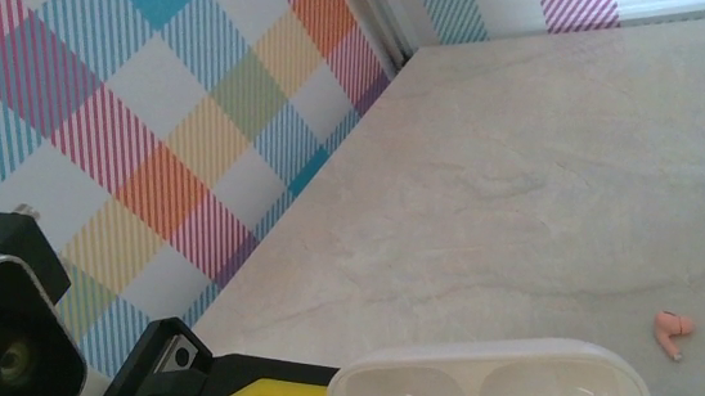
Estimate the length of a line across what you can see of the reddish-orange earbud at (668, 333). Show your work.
Physical size ≈ 2.4 cm
Edges: (663, 347), (677, 314)
Apparent size = √((677 - 663)² + (347 - 314)²) = 36 px
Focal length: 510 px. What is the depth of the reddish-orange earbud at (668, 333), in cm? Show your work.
Depth = focal length · physical size / apparent size = 510 · 2.4 / 36 = 34.0 cm
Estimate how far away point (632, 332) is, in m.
0.350
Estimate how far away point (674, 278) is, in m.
0.358
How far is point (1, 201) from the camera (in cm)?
51.2
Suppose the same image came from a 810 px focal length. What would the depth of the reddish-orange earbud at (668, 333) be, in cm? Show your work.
Depth = focal length · physical size / apparent size = 810 · 2.4 / 36 = 54.0 cm
